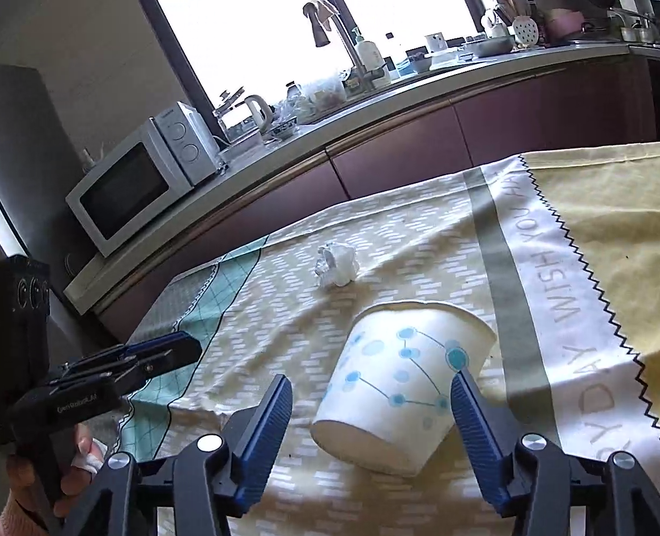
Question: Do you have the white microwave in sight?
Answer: yes

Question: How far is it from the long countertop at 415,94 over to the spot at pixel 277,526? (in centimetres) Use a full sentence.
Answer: As the crow flies, the long countertop at 415,94 to the spot at pixel 277,526 is 80.0 cm.

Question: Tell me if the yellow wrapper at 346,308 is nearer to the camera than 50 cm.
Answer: I don't see any yellow wrapper in this image.

